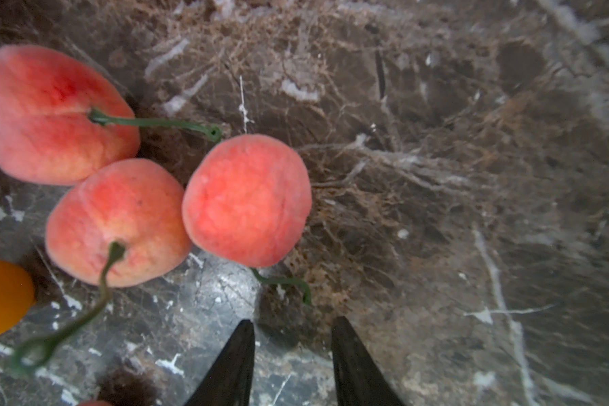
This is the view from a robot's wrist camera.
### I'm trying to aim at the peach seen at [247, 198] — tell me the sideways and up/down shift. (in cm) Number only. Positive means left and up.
[+1.2, +6.2]

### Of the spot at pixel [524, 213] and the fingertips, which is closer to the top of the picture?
the spot at pixel [524, 213]

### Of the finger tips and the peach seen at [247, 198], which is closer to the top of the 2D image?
the peach seen at [247, 198]

